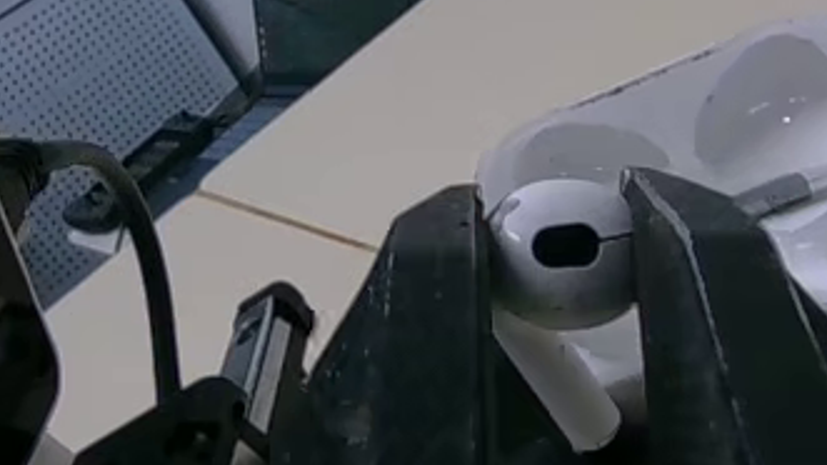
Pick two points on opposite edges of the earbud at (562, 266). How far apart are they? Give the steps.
Actual size ≈ 1.5 cm
Edge pixels: (559, 178), (565, 328)
Size in pixels = √((565 - 559)² + (328 - 178)²) = 150 px
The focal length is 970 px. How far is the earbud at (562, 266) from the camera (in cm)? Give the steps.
Depth = focal length × actual size / size in pixels = 970 × 1.5 / 150 = 9.7 cm
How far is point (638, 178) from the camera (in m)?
0.10
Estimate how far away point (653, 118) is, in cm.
12.4
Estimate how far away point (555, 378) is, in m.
0.10
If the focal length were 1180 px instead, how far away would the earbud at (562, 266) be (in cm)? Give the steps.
Depth = focal length × actual size / size in pixels = 1180 × 1.5 / 150 = 11.8 cm
